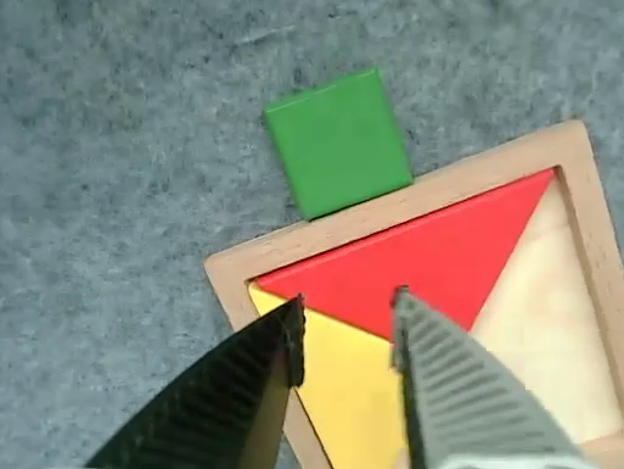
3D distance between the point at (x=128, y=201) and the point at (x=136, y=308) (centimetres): 3.8
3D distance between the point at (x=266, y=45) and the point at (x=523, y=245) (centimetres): 10.1
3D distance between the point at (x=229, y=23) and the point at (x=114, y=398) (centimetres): 13.7
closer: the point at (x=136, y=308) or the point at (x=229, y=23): point at (x=229, y=23)
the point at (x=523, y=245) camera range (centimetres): 17.4
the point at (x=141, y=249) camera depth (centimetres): 18.6
